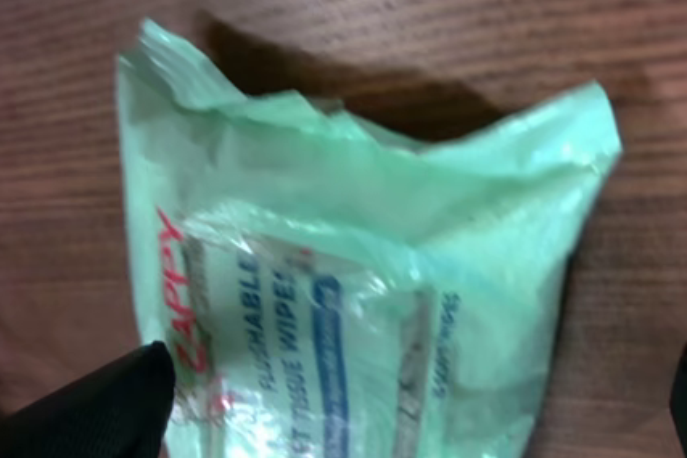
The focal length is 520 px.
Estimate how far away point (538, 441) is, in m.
0.117
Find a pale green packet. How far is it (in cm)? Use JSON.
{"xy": [351, 249], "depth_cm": 7.9}
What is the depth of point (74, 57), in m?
0.113
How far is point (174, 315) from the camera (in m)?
0.088
